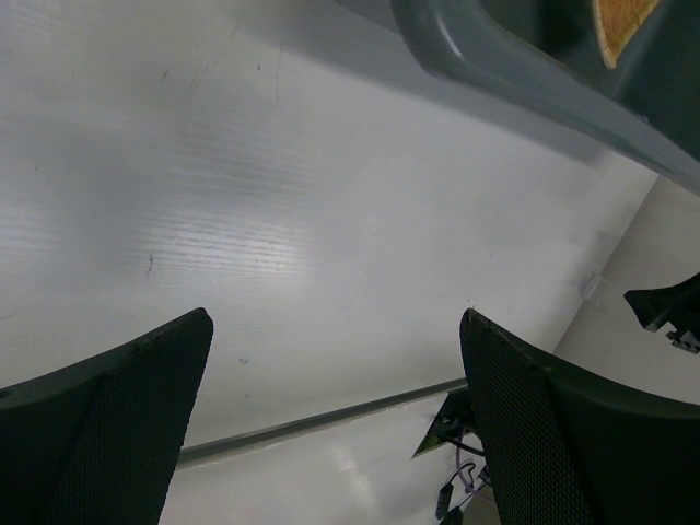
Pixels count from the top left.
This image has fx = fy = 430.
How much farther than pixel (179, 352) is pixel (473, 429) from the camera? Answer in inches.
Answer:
22.7 inches
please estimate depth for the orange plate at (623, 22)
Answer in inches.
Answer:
13.9 inches
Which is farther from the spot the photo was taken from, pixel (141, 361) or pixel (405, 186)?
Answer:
Pixel (405, 186)
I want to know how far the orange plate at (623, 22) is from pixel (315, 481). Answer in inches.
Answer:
21.4 inches
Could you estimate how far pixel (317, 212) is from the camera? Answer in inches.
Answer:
12.2 inches
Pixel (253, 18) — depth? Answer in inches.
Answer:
8.7 inches
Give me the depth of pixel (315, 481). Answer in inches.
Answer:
19.4 inches
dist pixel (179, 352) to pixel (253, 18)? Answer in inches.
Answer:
7.2 inches
